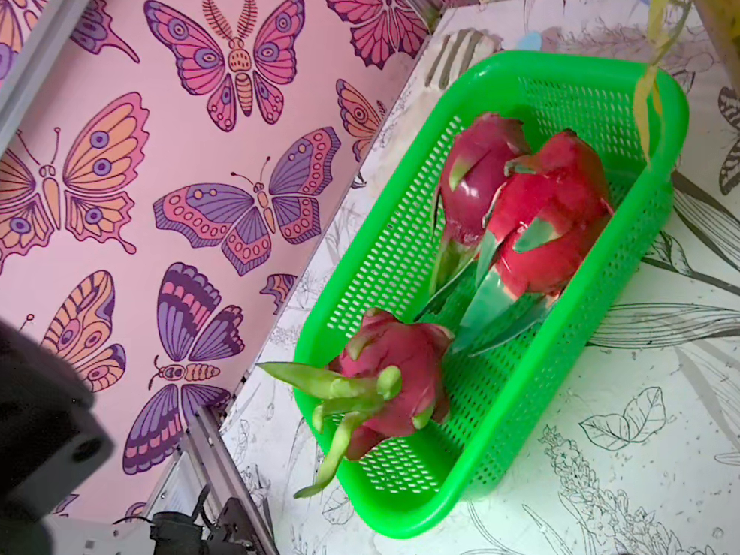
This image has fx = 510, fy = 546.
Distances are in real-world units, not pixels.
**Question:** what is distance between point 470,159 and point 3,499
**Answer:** Somewhere around 15.6 inches.

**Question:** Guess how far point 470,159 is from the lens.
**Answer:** That's 17.8 inches.

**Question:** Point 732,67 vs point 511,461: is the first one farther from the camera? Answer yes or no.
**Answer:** No

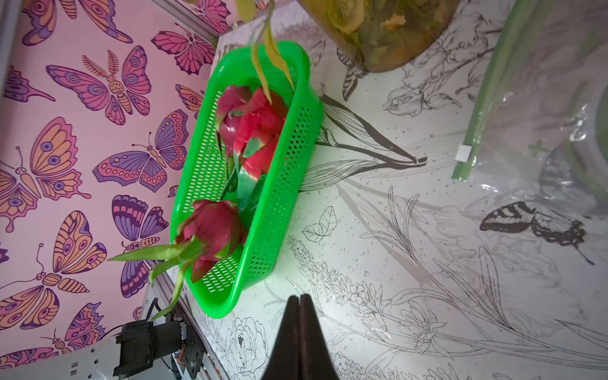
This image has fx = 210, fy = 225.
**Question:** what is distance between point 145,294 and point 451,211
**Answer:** Somewhere around 36.9 inches.

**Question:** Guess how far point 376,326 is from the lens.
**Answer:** That's 9.8 inches.

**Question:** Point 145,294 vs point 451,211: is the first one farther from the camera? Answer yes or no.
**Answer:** Yes

